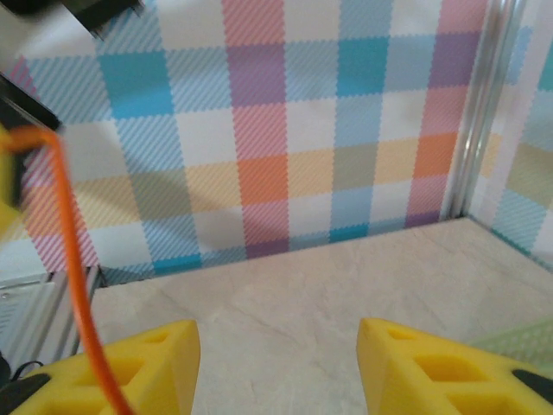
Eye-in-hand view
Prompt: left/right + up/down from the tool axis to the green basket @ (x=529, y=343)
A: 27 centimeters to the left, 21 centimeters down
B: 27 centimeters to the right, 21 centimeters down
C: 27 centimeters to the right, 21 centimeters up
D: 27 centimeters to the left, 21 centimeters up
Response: B

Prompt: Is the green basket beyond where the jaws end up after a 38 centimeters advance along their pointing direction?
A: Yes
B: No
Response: B

